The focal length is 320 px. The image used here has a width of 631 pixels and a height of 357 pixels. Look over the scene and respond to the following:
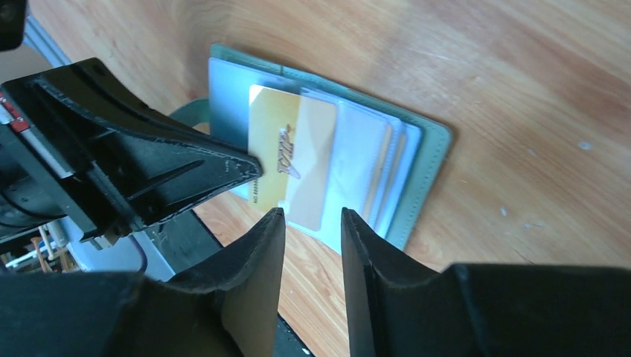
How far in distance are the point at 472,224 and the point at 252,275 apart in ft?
0.397

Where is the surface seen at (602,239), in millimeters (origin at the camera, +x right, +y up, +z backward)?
(114, -25, -124)

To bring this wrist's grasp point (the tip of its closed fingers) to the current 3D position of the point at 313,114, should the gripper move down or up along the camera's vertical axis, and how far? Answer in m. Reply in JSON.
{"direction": "up", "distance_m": 0.052}

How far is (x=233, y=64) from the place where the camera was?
0.196 meters

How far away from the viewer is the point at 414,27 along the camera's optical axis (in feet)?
0.462

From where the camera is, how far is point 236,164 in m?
0.196

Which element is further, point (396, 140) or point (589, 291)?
point (396, 140)

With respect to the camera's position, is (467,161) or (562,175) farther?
(467,161)

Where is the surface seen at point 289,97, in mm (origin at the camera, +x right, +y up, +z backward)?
(-13, 44, -174)

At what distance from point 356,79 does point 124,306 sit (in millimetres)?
155

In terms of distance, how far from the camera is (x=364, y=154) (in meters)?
0.166

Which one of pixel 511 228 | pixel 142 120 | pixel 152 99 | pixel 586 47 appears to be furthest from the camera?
pixel 152 99

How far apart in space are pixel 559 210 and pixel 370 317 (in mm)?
110

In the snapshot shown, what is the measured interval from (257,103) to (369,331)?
0.146m

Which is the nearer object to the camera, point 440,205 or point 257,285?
point 257,285

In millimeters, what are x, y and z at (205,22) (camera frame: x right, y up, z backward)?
(-75, 109, -223)

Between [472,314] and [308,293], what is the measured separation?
23.5 centimetres

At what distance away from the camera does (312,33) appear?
0.570ft

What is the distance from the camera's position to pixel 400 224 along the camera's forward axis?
6.77 inches

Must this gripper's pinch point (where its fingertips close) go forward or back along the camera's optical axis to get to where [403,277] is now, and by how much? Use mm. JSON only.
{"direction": "back", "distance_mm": 79}

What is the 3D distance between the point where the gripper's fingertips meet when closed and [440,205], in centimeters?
7.2

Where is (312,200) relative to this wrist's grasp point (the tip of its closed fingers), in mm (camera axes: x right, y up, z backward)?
(6, 4, -47)

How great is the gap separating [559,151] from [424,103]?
0.185 ft

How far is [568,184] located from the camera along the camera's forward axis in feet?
0.409

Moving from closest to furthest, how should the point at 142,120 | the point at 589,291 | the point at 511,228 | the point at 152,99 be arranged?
the point at 589,291, the point at 511,228, the point at 142,120, the point at 152,99

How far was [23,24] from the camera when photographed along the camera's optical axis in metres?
0.175

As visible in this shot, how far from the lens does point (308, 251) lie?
23.6cm
